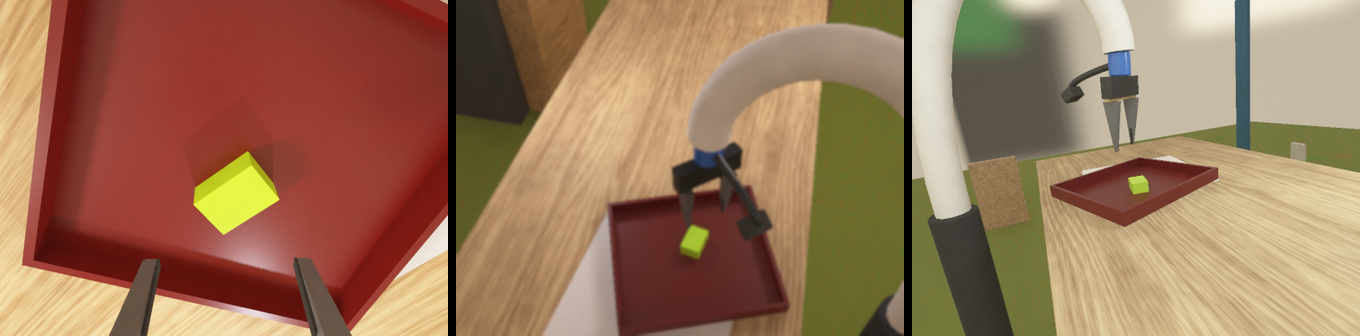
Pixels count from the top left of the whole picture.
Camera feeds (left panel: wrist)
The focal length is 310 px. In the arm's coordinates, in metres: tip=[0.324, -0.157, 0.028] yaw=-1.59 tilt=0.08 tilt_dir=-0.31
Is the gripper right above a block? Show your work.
Block: pixel (235, 194)
Where the gripper would land: (220, 166)
Gap right in the picture ~ 0.009 m
Gap up in the picture ~ -0.010 m
Picture right, in the arm's axes = (cos(yaw), sin(yaw)) = (cos(-1.59), sin(-1.59)) = (-0.019, -1.000)
Picture up, in the arm's axes = (-sin(yaw), cos(yaw)) = (1.000, -0.019)
Move = gap right * picture right + gap up * picture up = 0.009 * (-0.019, -1.000) + (-0.010) * (1.000, -0.019) = (-0.010, -0.009) m
New position = tip + move = (0.324, -0.157) + (-0.010, -0.009) = (0.314, -0.166) m
Distance to move = sqrt((-0.010)**2 + (-0.009)**2) = 0.013 m
Lined up (within 0.02 m)? 0.013 < 0.02, so yes
